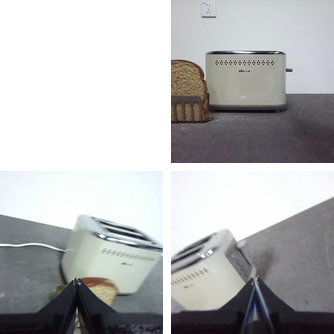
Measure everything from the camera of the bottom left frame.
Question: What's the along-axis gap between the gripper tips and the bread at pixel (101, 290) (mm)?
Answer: 93 mm

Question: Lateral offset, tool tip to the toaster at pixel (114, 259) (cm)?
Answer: right 9 cm

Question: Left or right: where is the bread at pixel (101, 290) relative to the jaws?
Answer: right

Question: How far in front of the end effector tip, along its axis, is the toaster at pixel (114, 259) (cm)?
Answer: 22 cm

